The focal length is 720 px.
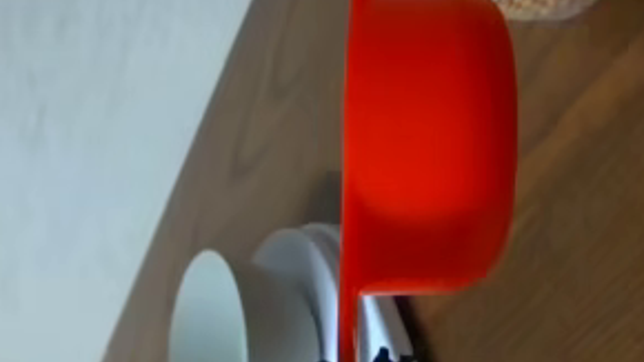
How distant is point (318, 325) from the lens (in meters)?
0.369

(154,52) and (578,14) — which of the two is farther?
(154,52)

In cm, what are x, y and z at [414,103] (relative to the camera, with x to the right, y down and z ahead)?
(1.3, -1.1, 9.8)

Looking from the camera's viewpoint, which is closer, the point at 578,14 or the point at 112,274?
the point at 578,14

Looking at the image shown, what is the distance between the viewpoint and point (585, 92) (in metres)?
0.277

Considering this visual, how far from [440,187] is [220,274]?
1.053 feet

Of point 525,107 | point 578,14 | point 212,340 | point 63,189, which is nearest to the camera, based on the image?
point 578,14

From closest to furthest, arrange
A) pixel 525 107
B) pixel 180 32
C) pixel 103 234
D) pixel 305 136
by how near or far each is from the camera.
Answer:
pixel 525 107 → pixel 305 136 → pixel 180 32 → pixel 103 234

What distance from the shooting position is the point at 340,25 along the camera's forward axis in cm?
46.1

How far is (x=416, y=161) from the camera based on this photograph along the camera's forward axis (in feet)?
0.320

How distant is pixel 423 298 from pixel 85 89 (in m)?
0.402

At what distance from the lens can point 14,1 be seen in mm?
555

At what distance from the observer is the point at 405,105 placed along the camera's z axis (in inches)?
3.86

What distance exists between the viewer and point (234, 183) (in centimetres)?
60.1

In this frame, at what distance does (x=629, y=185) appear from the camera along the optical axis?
0.255m

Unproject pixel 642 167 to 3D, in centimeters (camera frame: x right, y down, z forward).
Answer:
(11.3, -0.5, 25.1)

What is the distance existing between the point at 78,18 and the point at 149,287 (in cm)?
33.1

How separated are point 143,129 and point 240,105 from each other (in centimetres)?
12.9

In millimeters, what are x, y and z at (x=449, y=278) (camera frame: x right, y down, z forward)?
(18, 14, 103)

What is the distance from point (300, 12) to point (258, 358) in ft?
0.905

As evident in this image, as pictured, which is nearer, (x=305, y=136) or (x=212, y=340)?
(x=212, y=340)

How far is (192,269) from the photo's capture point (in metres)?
0.410

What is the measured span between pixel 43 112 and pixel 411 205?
1.985 feet
